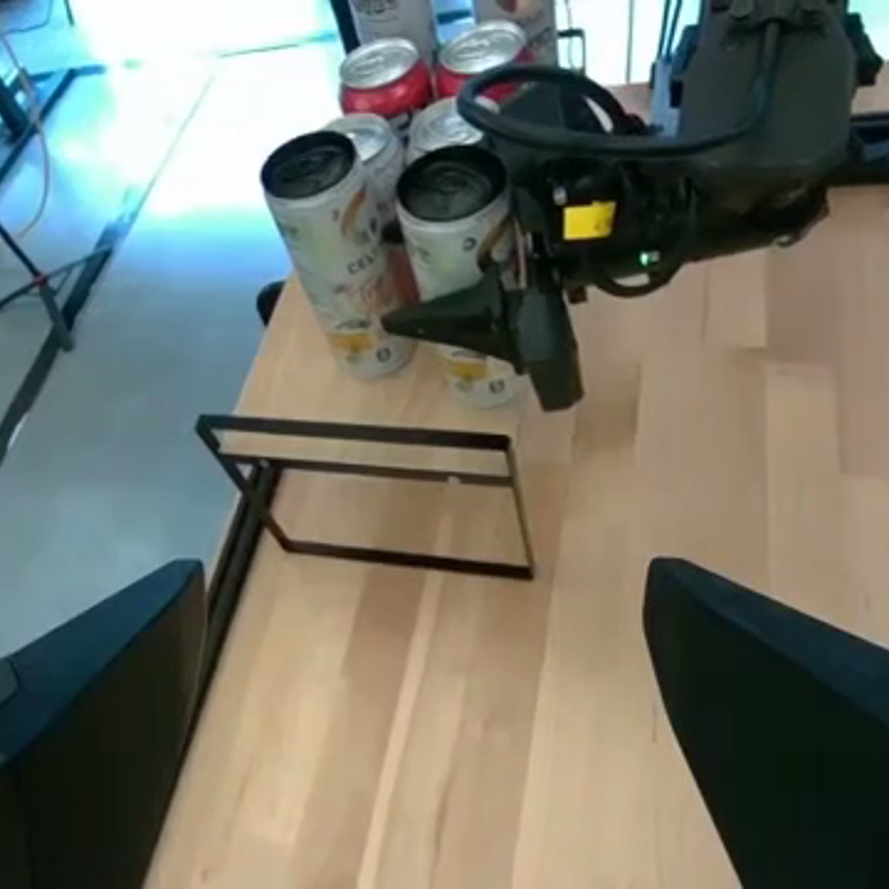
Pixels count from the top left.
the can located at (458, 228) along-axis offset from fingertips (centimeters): 32
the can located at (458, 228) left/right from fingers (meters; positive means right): 0.05
